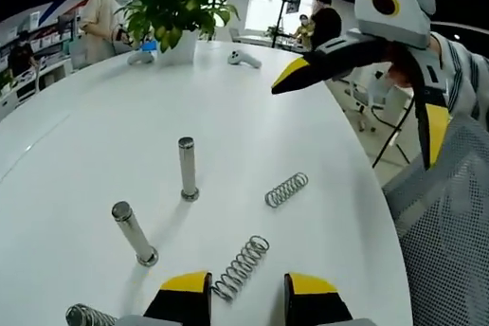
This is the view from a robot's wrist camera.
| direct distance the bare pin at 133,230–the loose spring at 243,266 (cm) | 8.0 |
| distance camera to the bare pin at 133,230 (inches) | 3.8 |
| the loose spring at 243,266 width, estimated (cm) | 1.7 |
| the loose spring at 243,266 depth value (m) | 0.137 |
